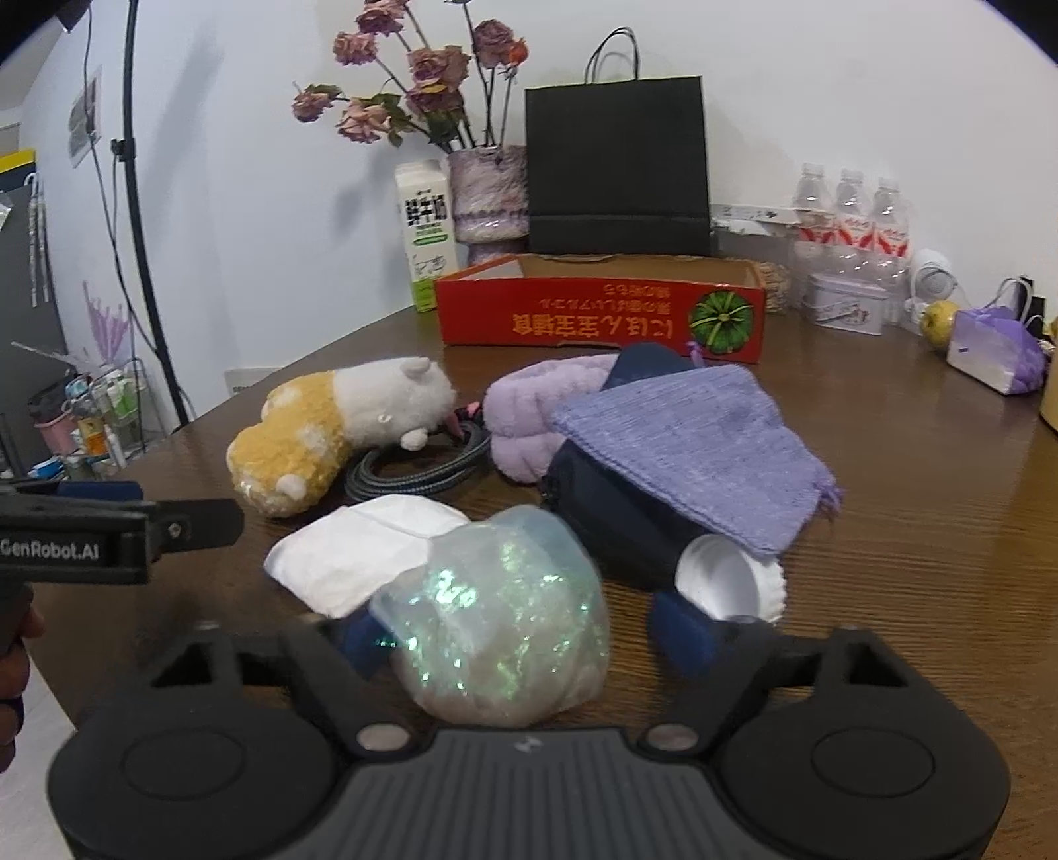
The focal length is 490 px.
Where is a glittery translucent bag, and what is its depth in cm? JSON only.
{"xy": [501, 625], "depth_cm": 10.7}
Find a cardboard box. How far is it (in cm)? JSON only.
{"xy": [527, 300], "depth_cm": 44.4}
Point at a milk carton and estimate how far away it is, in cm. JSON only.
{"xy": [424, 192], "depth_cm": 60.4}
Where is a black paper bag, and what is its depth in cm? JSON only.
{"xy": [619, 177], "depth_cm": 54.8}
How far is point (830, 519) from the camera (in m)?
0.209
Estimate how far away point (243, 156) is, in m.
0.811
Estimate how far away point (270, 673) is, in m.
0.076
